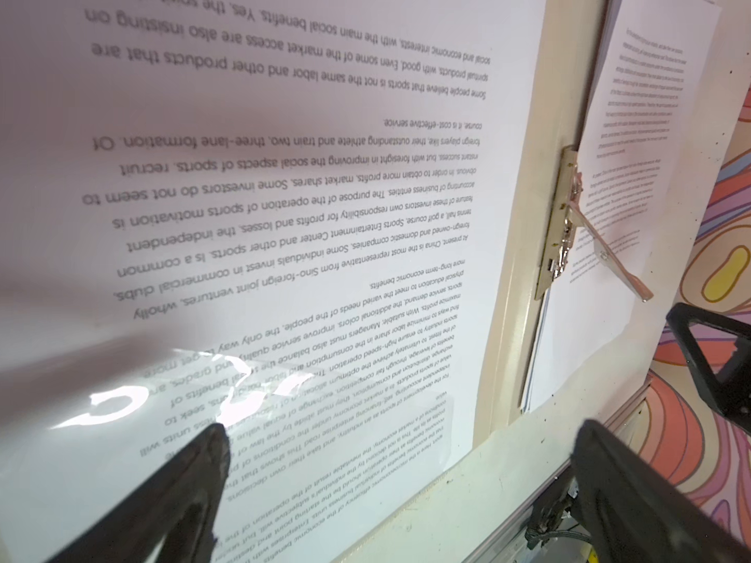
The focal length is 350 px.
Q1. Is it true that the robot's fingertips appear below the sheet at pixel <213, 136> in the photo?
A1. yes

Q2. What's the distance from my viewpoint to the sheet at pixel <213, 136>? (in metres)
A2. 0.100 m

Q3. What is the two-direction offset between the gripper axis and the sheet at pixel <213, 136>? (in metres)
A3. 0.051 m left / 0.069 m up

